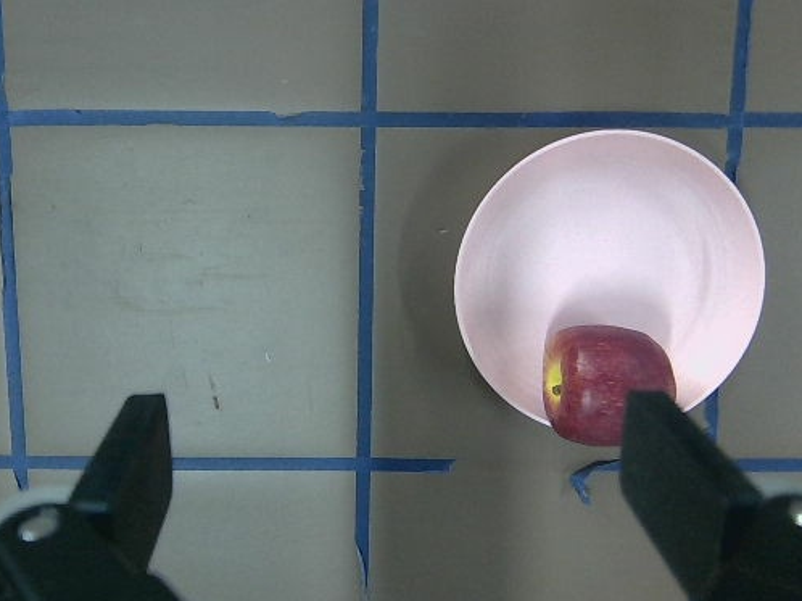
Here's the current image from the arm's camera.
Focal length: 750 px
(1) Is the plate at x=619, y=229 within a radius of 20 centimeters around the gripper fingertips?
Solution: No.
(2) Which way is the apple, left or right of the gripper jaws?
Solution: Right.
(3) distance camera the apple
Solution: 43.9 centimeters.
